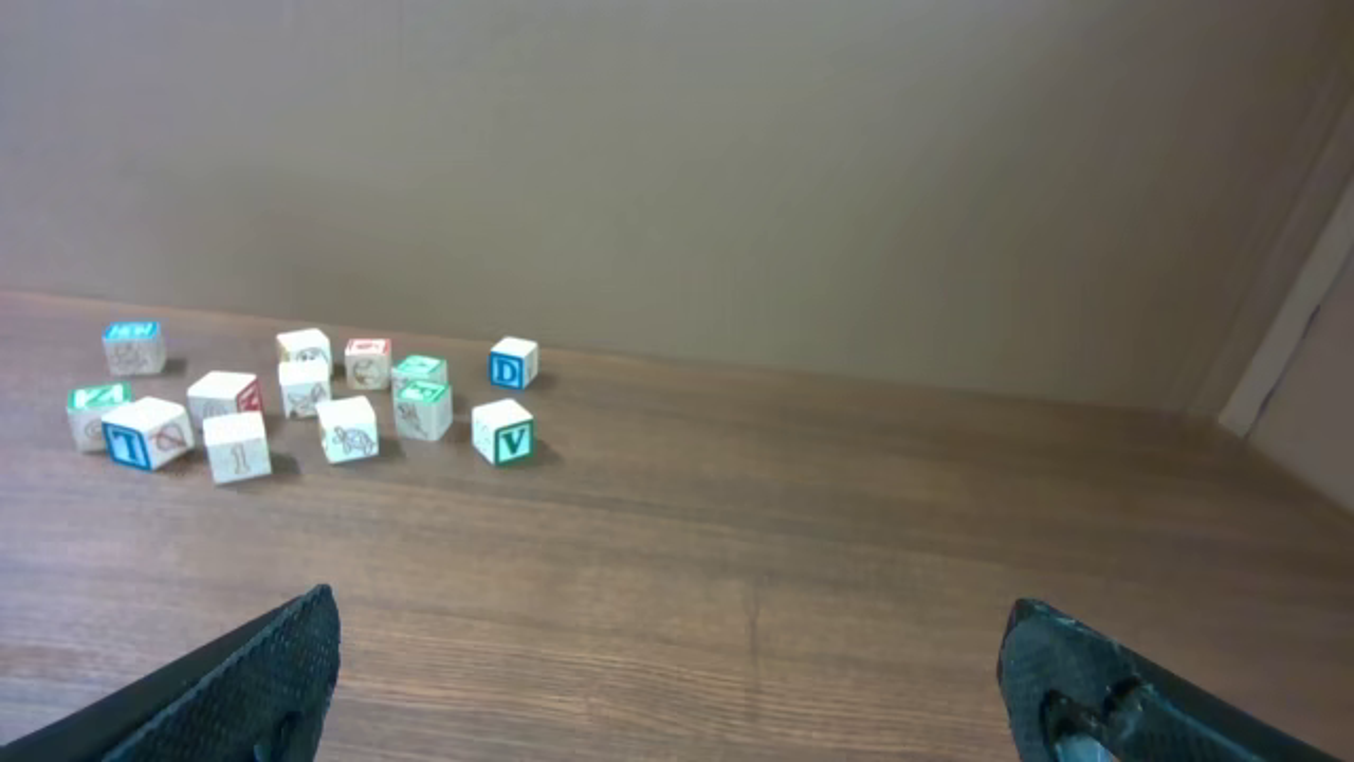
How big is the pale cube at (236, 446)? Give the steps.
Real size ≈ 4.0 cm
Edge pixels: (229, 413), (243, 479)
Apparent size = √((243 - 229)² + (479 - 413)²) = 67 px
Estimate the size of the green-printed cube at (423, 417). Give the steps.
Real size ≈ 3.9 cm
Edge pixels: (423, 382), (423, 439)
Apparent size = 439 - 382 = 57 px
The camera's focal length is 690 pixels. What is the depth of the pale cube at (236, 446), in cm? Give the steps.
Depth = focal length × real size / apparent size = 690 × 4.0 / 67 = 41.2 cm
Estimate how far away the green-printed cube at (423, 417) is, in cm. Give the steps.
Depth = focal length × real size / apparent size = 690 × 3.9 / 57 = 47.2 cm
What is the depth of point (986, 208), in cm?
57.3
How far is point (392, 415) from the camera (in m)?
0.48
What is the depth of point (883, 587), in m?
0.38
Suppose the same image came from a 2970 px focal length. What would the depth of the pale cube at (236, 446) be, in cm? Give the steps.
Depth = focal length × real size / apparent size = 2970 × 4.0 / 67 = 177.3 cm
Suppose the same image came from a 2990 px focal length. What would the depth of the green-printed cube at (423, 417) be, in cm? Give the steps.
Depth = focal length × real size / apparent size = 2990 × 3.9 / 57 = 204.6 cm
